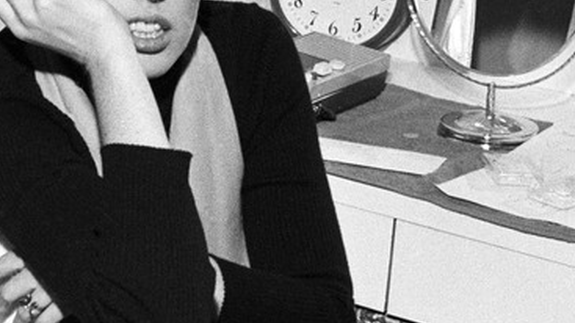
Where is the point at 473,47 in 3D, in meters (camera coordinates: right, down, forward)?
(0.27, -0.17, 2.06)

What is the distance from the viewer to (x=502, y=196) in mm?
1785

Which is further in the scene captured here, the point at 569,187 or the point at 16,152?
the point at 569,187

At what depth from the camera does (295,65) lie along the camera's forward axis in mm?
1544

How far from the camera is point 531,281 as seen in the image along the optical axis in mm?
1724

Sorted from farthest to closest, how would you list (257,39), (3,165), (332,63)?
(332,63), (257,39), (3,165)

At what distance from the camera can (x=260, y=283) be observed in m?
1.36

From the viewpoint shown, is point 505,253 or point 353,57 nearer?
point 505,253

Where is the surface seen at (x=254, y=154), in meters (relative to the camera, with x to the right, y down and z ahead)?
(-0.04, -0.01, 1.51)

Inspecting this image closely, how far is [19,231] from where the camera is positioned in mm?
1212

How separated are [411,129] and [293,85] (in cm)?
49

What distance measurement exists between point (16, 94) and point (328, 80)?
2.41ft

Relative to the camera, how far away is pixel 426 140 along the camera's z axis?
197cm

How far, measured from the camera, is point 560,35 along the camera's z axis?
2.05 metres

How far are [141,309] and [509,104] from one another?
1085 mm

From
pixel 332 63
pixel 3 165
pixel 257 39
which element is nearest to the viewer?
pixel 3 165

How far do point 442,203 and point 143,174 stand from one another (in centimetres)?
63

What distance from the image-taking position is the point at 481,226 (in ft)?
5.69

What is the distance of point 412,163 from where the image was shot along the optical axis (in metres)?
1.86

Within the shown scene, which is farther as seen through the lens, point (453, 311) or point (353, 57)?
point (353, 57)

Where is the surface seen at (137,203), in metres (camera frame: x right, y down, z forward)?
(-0.13, 0.04, 1.21)

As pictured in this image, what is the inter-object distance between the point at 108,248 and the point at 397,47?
1.21 m

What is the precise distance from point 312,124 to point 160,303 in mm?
387
